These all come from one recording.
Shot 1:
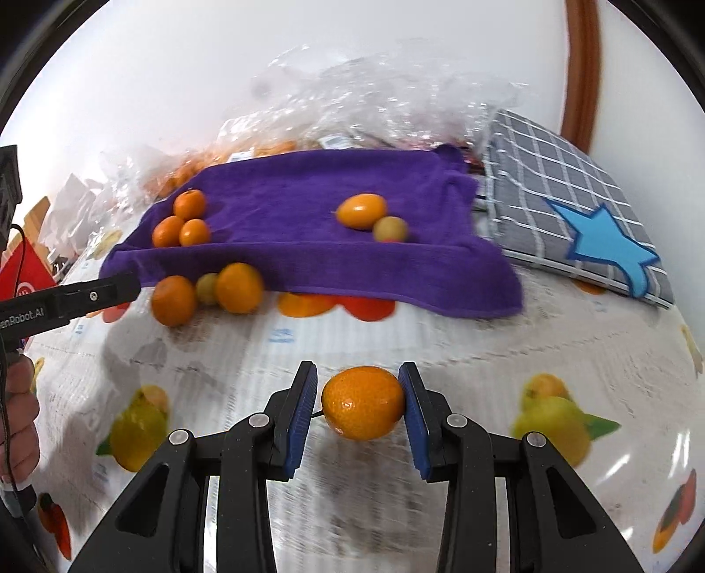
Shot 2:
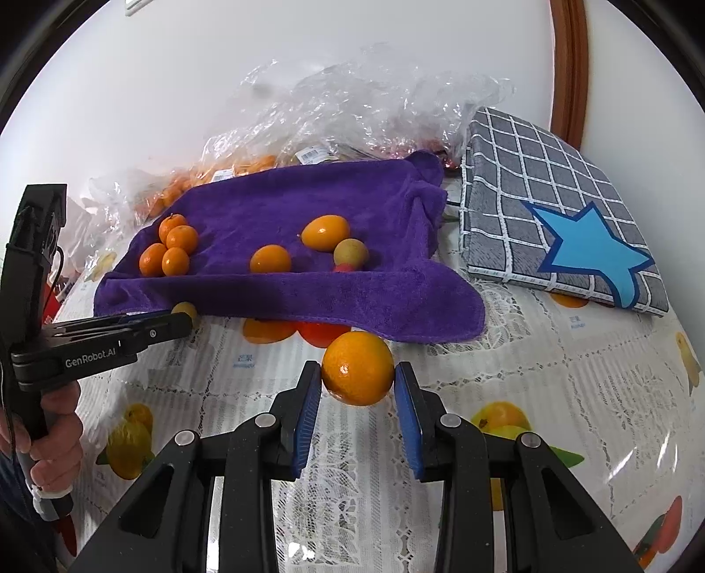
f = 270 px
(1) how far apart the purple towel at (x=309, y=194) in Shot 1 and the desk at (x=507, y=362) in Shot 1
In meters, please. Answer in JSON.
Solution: {"estimate_m": 0.257}
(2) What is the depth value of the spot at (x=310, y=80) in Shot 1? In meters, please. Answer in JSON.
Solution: {"estimate_m": 0.336}
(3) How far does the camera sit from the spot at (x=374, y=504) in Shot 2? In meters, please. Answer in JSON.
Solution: {"estimate_m": 0.106}
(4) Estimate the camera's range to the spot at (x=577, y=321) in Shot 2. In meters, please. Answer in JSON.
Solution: {"estimate_m": 0.159}
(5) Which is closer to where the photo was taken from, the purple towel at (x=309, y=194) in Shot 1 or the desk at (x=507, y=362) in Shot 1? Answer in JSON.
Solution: {"estimate": "desk"}
